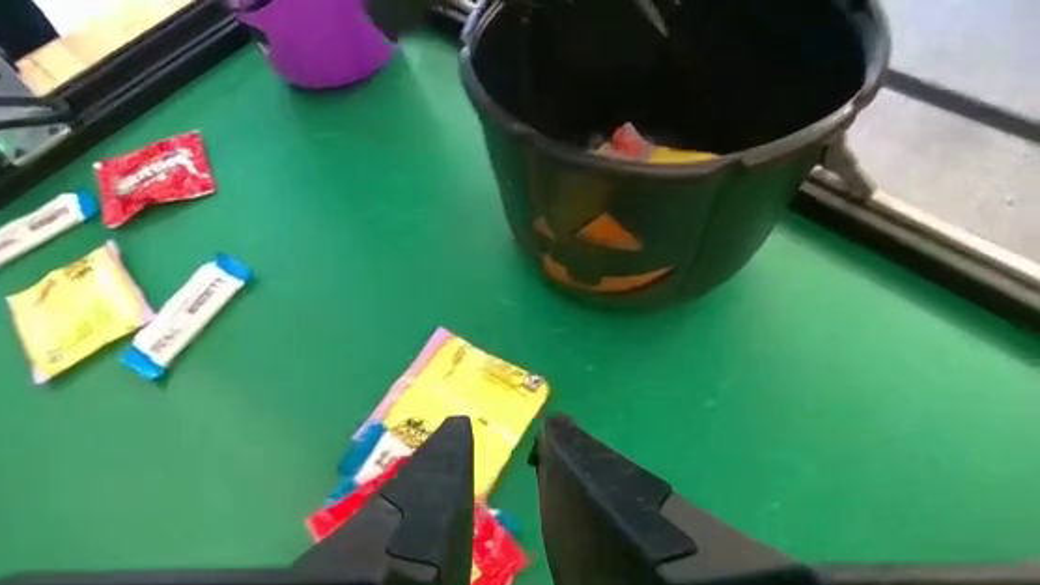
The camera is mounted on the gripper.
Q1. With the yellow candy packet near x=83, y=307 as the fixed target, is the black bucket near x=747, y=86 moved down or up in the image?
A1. down

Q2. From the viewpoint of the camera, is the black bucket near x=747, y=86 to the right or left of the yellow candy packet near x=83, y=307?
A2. right

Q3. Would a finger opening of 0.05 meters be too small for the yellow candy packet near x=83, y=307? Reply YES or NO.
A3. YES

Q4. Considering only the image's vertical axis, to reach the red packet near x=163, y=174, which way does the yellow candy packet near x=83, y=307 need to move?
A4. up

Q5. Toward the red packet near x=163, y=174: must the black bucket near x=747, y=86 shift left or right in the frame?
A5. left

